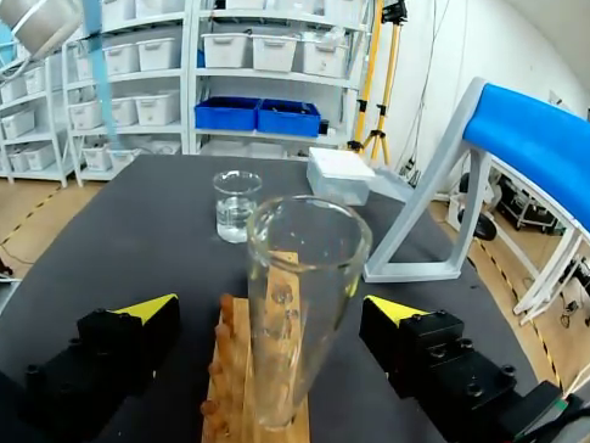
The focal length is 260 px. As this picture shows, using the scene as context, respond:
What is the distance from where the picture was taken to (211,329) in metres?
0.23

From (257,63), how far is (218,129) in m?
0.51

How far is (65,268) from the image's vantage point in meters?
0.24

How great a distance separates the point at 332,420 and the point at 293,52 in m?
1.65

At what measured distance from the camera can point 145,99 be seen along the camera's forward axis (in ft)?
4.72

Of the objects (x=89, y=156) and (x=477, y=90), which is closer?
(x=477, y=90)

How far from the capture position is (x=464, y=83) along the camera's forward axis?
77.53 inches

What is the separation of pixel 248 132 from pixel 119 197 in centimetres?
132.9

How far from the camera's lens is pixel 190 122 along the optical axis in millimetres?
1586

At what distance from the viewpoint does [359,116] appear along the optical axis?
1.53m

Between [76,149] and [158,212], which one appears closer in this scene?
[158,212]

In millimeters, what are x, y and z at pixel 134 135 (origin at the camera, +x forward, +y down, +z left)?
(1885, -763, 1432)

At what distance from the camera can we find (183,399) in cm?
16.4

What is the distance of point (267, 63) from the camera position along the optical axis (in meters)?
1.37

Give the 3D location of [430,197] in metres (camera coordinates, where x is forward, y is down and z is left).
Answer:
(0.251, -0.024, -0.147)

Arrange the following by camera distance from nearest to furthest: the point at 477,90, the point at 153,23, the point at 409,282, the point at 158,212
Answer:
the point at 477,90, the point at 409,282, the point at 158,212, the point at 153,23

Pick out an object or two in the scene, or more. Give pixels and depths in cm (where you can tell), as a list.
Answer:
- tube (292, 314)
- beaker (237, 205)
- white box (341, 174): 43.7 cm

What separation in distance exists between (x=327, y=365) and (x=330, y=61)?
163.8 cm
